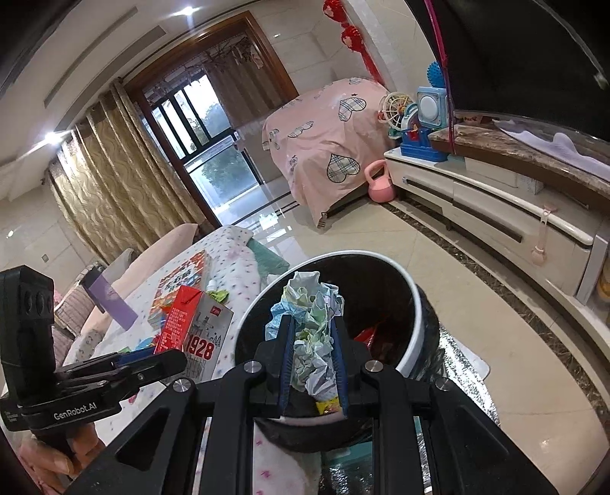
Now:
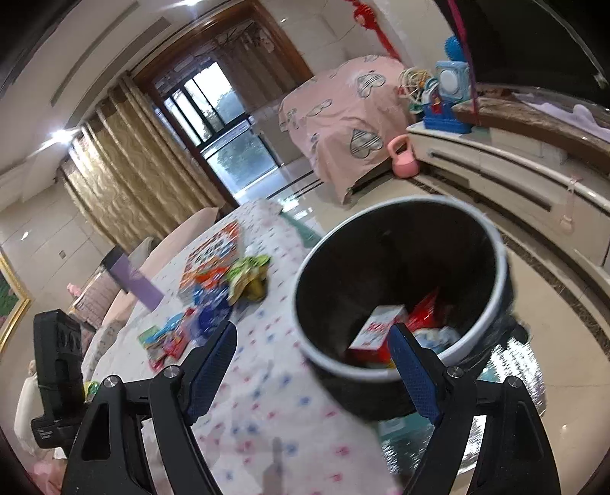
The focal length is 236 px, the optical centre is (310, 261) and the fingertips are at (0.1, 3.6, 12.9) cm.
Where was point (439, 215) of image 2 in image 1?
[376, 267]
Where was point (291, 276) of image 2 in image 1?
[241, 317]
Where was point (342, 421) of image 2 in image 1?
[268, 449]
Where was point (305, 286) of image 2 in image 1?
[249, 328]
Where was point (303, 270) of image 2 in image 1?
[248, 315]
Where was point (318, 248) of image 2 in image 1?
[264, 294]
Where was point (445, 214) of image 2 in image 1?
[380, 267]
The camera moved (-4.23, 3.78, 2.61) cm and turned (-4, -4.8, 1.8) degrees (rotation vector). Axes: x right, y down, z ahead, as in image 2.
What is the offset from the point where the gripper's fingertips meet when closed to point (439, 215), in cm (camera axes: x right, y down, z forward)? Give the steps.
Same point in image 1: (376, 267)
Lens distortion: too large to triangulate
Depth by eye ≈ 21.9 cm
Right of the camera ≈ 13.7 cm
Down from the camera ≈ -4.9 cm
Offset = (right, down, depth) - fingertips = (13.7, -4.9, 21.9) - (0.1, 3.6, 12.9) = (13.6, -8.5, 9.0) cm
Between the fingers? no
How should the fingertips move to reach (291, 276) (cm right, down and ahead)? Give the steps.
Same point in image 1: (241, 317)
Lens distortion: too large to triangulate
Depth by eye ≈ 30.8 cm
Right of the camera = (x - centre x) * depth / focal length = (291 - 310) * 30.8 / 236 = -2.5 cm
Down from the camera = (y - centre y) * depth / focal length = (276 - 261) * 30.8 / 236 = 2.0 cm
Offset = (right, down, depth) - fingertips = (-2.5, 2.0, 30.8) - (0.1, 3.6, 12.9) = (-2.6, -1.6, 17.9) cm
Between the fingers? no
